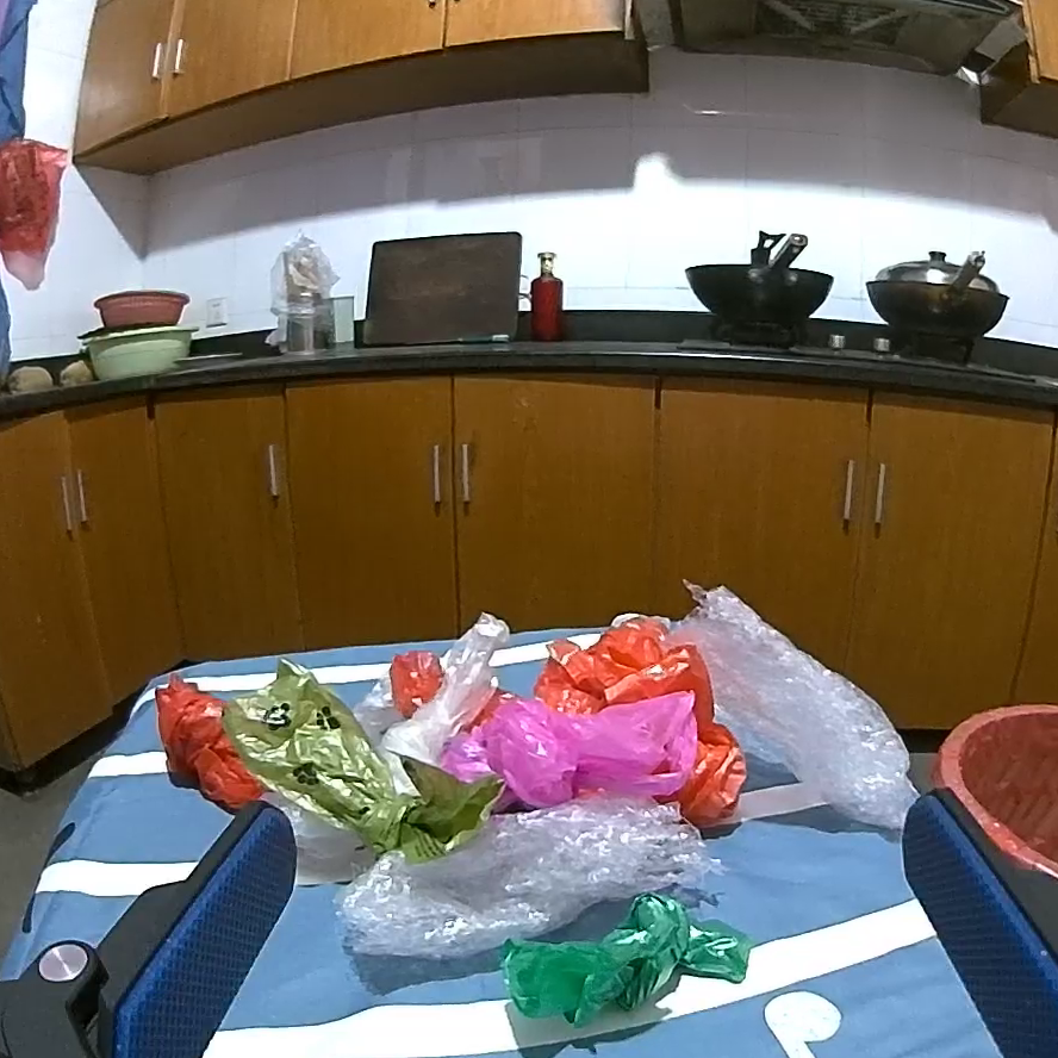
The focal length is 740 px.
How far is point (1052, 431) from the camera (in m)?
1.168
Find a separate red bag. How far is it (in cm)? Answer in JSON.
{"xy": [201, 754], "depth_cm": 41.8}
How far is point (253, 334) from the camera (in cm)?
191.0
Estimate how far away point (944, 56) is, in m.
1.328
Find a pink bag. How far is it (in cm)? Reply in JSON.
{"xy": [626, 750], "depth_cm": 34.8}
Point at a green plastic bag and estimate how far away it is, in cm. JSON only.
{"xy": [566, 981], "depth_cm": 26.2}
